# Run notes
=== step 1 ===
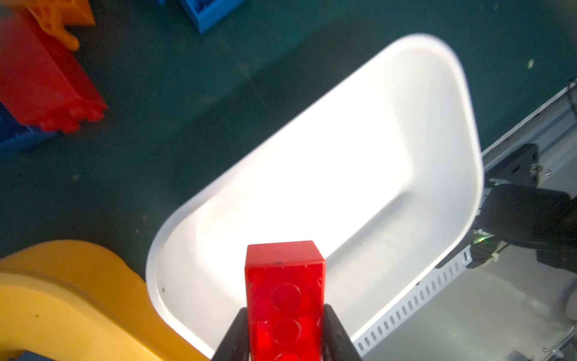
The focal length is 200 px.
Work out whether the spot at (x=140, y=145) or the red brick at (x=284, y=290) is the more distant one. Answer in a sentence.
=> The spot at (x=140, y=145) is further away.
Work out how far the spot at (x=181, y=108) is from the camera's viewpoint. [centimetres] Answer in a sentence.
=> The spot at (x=181, y=108) sits about 14.9 centimetres away.
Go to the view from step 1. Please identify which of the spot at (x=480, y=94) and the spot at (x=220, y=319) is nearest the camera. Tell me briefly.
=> Going with the spot at (x=220, y=319).
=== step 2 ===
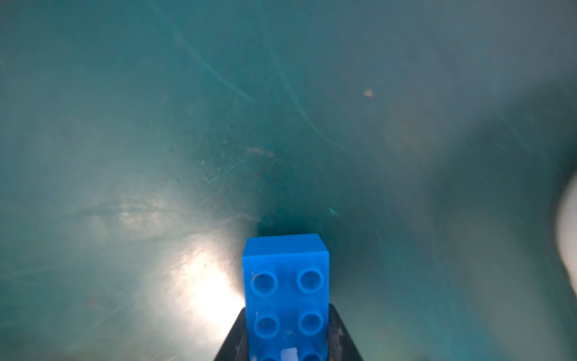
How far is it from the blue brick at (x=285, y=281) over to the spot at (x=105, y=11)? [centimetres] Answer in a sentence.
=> The distance is about 12.1 centimetres.
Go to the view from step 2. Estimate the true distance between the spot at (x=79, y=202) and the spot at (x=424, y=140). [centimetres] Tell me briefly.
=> Just about 16.1 centimetres.
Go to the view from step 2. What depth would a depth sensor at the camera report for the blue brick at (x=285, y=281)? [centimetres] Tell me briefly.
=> 7.4 centimetres or so.
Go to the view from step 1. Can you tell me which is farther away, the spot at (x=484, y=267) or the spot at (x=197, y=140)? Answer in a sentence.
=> My answer is the spot at (x=484, y=267).
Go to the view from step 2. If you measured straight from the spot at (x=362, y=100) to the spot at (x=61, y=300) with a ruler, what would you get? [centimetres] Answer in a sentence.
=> The distance is about 17.0 centimetres.
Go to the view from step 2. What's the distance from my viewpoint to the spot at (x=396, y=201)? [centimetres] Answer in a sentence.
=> Its depth is about 9.8 centimetres.
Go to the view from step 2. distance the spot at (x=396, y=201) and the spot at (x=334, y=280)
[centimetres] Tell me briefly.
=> Best guess: 4.8 centimetres.
